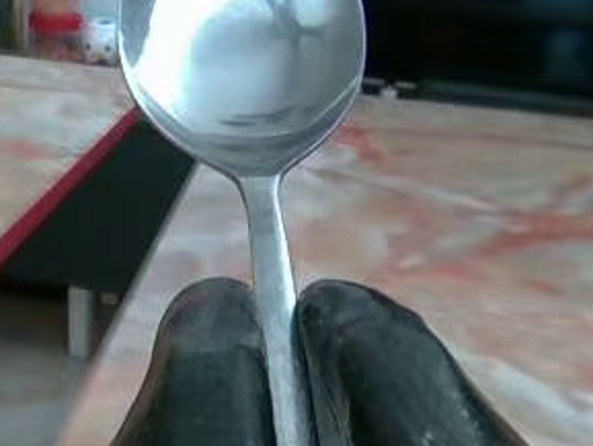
- By how much does the camera's distance to point (565,151) exceed its distance to point (339,212) in mm?
- Point (565,151) is farther by 241 millimetres.
- Tell me which of point (308,243) and point (288,46) sits nearer to the lens.
- Point (288,46), I think.
- Taking depth into account, what's the distance between point (288,46) and point (339,212) in mm?
- Looks like 448 millimetres.
- I wonder if point (335,395) is further away from the camera than point (189,204). Answer yes or no.
- no
- Depth of point (530,416) from the viewer in mm?
- Maybe 369 millimetres.
- Report the point-to-point distance between point (308,243) and point (565,151). In mm, please.
- I get 392 millimetres.
- Point (530,416) is how far from point (189,204) in mm?
- Just about 276 millimetres.
